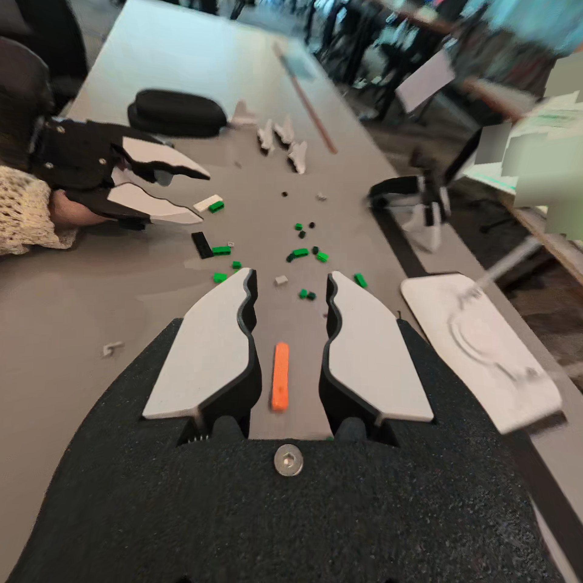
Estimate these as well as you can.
What's the distance from my viewpoint to pixel (315, 161)? Tell me briefly. -> Pixel (315, 161) appears at a camera distance of 610 mm.
What's the distance from my viewpoint to pixel (217, 64)? Tell me briefly. -> Pixel (217, 64) appears at a camera distance of 823 mm.
What's the distance from my viewpoint to pixel (14, 51)? Tell me briefly. -> Pixel (14, 51) appears at a camera distance of 164 mm.
What's the distance from my viewpoint to pixel (436, 148)? Tell me briefly. -> Pixel (436, 148) appears at a camera distance of 2836 mm.
